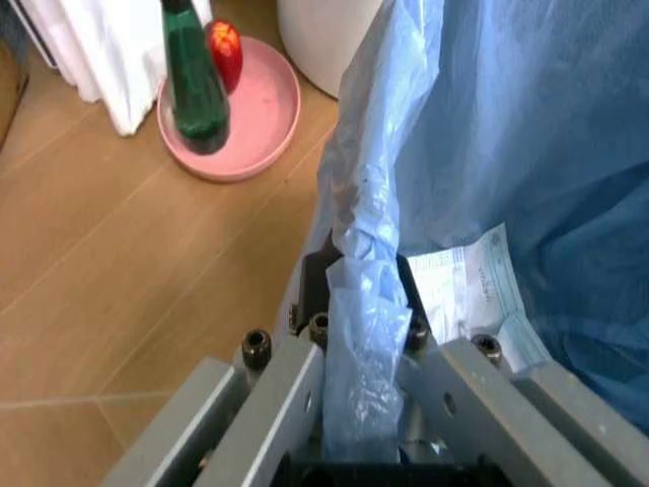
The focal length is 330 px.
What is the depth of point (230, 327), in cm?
40.2
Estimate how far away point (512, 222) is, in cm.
23.2
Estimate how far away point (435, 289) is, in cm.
23.9
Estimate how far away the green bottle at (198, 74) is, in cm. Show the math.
Physical span ≈ 5.7 cm
Edge pixels: (169, 79), (216, 72)
Span in the image = √((216 - 169)² + (79 - 72)²) = 48 px
Depth = focal length × physical span / span in the image = 330 × 5.7 / 48 = 39.2 cm
